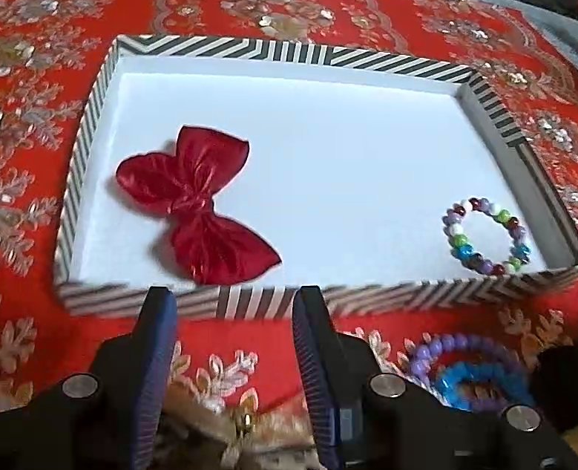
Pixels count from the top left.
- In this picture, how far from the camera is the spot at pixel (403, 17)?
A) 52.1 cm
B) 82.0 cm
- A
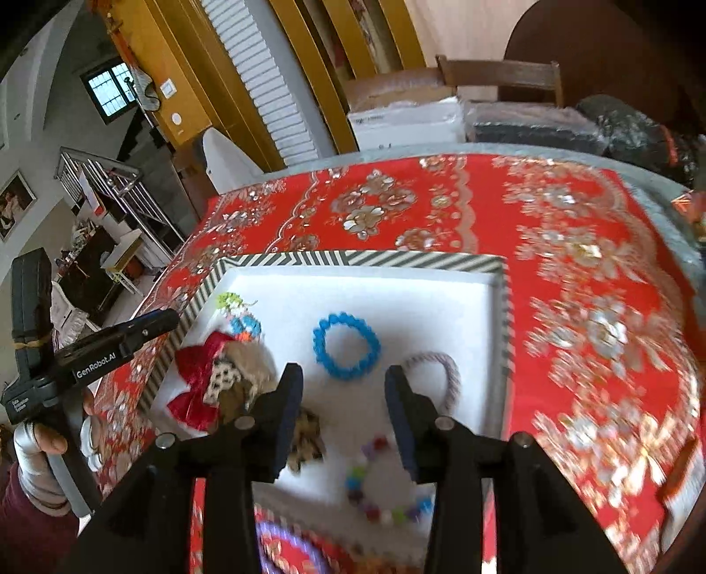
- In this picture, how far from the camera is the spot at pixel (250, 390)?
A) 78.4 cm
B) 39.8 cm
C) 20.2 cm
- C
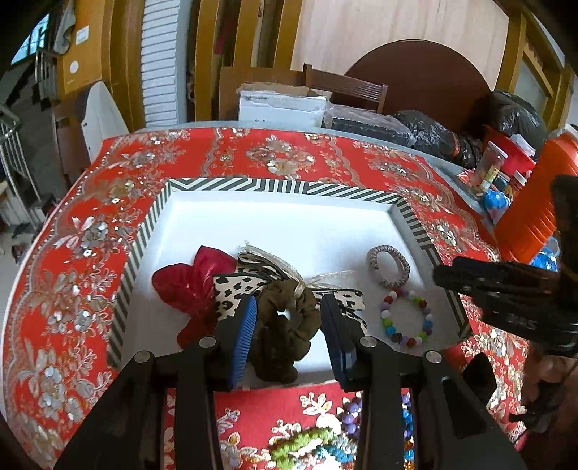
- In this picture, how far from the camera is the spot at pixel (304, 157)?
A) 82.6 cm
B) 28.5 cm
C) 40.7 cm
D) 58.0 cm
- C
